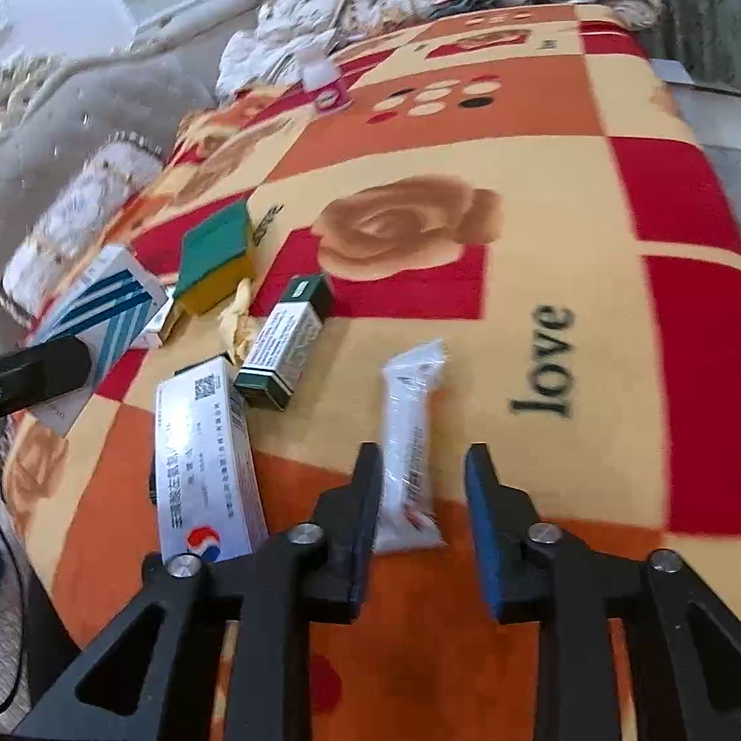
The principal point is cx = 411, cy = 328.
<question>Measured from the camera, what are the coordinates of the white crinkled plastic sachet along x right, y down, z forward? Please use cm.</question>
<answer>-0.1, 2.2, 14.9</answer>
